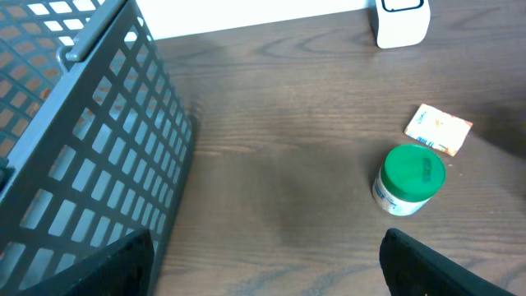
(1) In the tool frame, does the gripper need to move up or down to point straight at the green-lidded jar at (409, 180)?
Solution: down
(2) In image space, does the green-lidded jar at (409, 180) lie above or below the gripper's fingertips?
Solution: above
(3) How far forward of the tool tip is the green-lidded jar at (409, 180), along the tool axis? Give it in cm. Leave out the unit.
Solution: 18.6
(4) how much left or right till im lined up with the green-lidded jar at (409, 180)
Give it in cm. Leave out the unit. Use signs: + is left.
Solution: -16.5
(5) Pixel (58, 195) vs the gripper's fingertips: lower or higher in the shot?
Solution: higher
